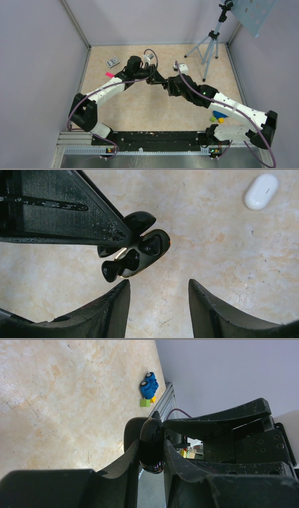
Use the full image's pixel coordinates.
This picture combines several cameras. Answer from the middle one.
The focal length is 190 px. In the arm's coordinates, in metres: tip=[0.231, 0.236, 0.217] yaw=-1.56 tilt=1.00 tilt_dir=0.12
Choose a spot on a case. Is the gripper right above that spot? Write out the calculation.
Case: at (143, 249)
Where the gripper would land: (179, 282)
Offset right in the image ≈ -0.011 m
Offset up in the image ≈ 0.026 m
Image right, in the arm's axes = (cos(yaw), sin(yaw)) = (cos(-1.56), sin(-1.56)) = (0.011, -1.000)
Image up, in the arm's axes = (-sin(yaw), cos(yaw)) = (1.000, 0.011)
Move = offset right × image right + offset up × image up = -0.011 × (0.011, -1.000) + 0.026 × (1.000, 0.011) = (0.026, 0.011) m
New position = tip + move = (0.231, 0.236) + (0.026, 0.011) = (0.257, 0.247) m
Distance to move = √(0.026² + 0.011²) = 0.028 m
Lined up (within 0.02 m)? 0.028 ≥ 0.02, so no
